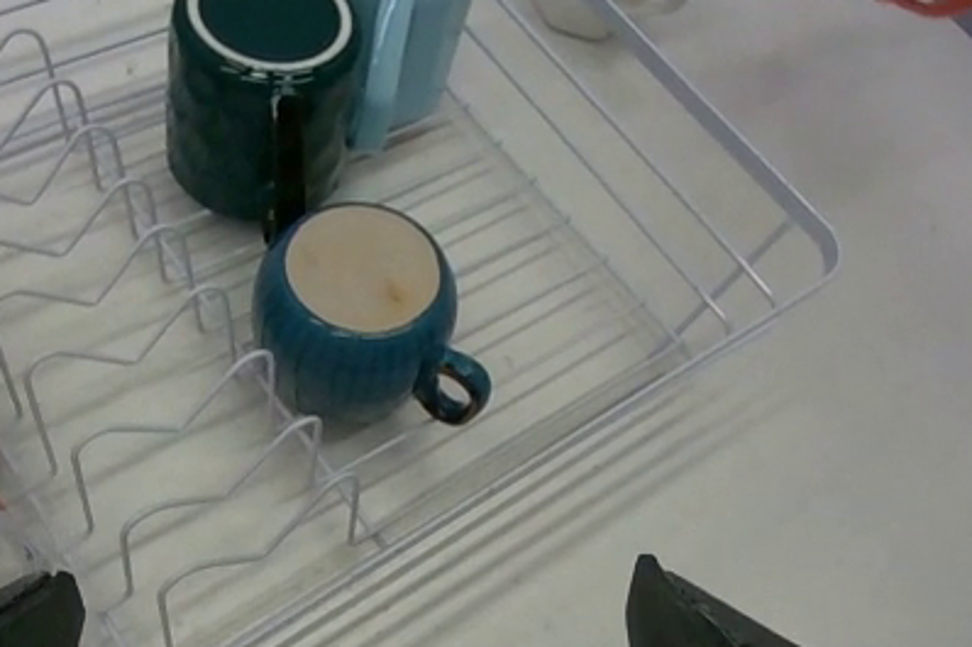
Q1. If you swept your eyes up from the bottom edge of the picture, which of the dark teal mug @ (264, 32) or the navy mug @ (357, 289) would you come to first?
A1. The navy mug.

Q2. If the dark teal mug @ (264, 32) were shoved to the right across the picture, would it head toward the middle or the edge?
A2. The middle.

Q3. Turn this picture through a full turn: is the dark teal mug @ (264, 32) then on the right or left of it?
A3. Left.

